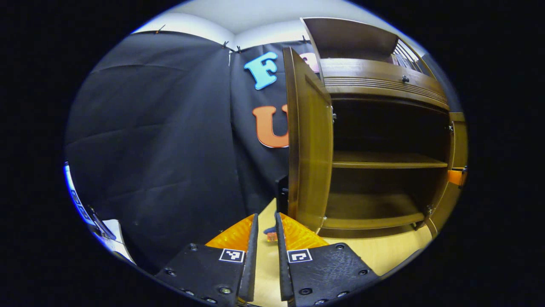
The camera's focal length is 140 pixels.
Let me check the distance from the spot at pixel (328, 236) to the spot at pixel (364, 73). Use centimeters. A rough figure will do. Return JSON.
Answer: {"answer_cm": 64}
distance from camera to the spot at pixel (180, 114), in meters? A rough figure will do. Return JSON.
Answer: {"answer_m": 0.52}
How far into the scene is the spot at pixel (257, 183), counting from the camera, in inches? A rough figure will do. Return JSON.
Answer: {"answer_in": 37}
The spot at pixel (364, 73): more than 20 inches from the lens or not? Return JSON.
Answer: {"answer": false}
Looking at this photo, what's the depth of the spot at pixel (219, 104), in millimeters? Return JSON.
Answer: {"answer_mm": 697}
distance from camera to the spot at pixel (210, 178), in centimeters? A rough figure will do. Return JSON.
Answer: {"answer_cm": 68}
